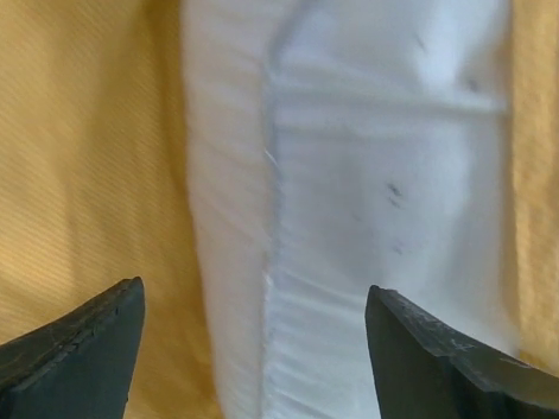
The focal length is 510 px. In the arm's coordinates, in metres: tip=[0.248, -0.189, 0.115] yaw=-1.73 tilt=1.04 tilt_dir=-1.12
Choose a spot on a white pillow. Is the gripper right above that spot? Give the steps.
White pillow: pixel (378, 182)
Spot straight below the gripper: (49, 227)
Error right in the picture ≈ 0.036 m
Error up in the picture ≈ 0.031 m
Picture right, in the arm's axes = (cos(yaw), sin(yaw)) = (cos(-1.73), sin(-1.73)) = (-0.159, -0.987)
Picture up, in the arm's axes = (-sin(yaw), cos(yaw)) = (0.987, -0.159)
Move = error right × picture right + error up × picture up = 0.036 × (-0.159, -0.987) + 0.031 × (0.987, -0.159) = (0.025, -0.040) m
Goal = tip + move = (0.248, -0.189) + (0.025, -0.040) = (0.273, -0.229) m
Distance to move = √(0.025² + (-0.040)²) = 0.047 m
Lined up (within 0.02 m)? 0.047 ≥ 0.02, so no
